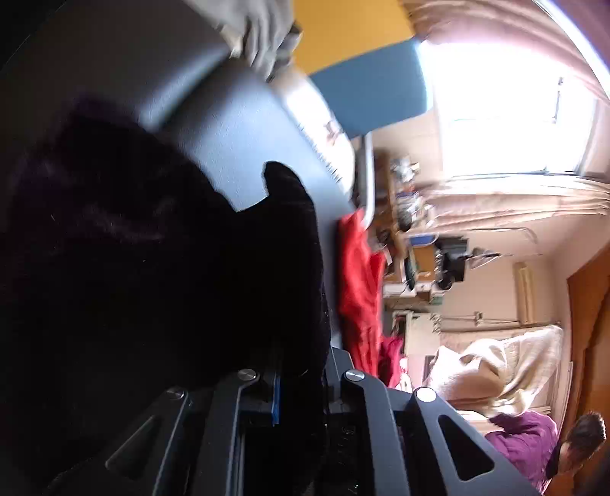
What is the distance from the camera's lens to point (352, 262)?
484mm

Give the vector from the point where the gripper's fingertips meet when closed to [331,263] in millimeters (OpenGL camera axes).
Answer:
(60, 38, -314)

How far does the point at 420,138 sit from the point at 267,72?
1034 mm

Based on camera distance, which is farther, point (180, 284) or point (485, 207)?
point (485, 207)

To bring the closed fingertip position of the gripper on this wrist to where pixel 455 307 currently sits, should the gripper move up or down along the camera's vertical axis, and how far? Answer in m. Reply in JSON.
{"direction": "down", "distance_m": 0.503}

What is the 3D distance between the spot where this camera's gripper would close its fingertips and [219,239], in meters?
0.073

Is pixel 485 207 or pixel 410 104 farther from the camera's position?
pixel 485 207

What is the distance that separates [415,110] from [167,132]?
40.07 inches

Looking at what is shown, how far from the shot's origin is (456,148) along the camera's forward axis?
110.8cm

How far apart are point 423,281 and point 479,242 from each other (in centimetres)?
77.9

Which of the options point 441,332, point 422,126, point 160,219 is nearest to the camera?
point 160,219

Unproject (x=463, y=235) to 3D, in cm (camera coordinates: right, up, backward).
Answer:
(171.1, 30.6, -202.8)

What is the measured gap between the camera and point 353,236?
489mm

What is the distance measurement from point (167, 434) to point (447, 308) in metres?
3.197

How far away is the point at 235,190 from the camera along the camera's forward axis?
0.790ft

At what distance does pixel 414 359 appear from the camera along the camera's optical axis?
242.7 centimetres

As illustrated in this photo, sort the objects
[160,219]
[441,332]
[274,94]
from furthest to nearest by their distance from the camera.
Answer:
[441,332]
[274,94]
[160,219]

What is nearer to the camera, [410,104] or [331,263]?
[331,263]

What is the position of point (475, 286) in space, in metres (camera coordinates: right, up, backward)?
(2.204, -0.269, -2.362)

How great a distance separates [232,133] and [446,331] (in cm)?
315.0

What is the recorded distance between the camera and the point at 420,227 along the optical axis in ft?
4.729

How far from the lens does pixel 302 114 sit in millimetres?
553

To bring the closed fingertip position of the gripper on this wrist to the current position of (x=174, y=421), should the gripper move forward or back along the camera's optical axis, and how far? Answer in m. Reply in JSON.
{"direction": "back", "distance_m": 0.077}

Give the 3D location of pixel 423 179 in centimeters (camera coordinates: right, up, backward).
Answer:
(87.7, 61.1, -143.2)

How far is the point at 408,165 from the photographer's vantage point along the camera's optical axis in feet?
4.127

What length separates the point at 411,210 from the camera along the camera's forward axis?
1261mm

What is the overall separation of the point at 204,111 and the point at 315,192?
0.809 ft
